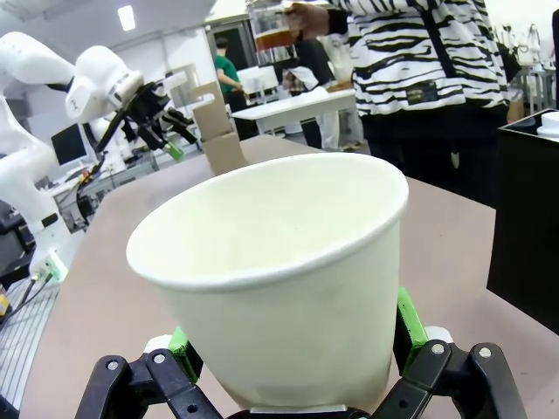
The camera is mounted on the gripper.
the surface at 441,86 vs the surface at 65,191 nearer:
The surface at 441,86.
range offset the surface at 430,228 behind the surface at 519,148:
180 millimetres.
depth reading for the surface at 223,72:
4215 millimetres.
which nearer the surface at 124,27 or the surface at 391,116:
The surface at 391,116.
